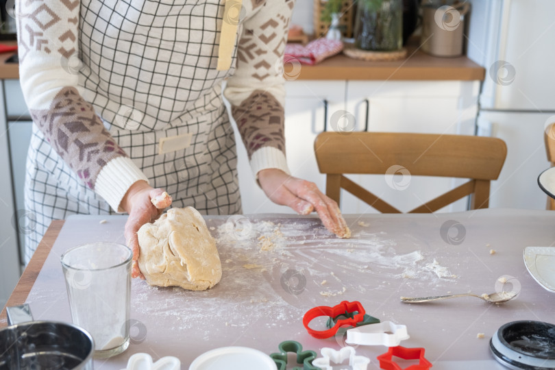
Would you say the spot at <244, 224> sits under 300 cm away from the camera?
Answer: yep
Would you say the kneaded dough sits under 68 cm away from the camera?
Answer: nope
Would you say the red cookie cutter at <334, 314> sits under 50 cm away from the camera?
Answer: nope
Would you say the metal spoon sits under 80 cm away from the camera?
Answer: nope
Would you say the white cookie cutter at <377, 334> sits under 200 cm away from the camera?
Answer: yep
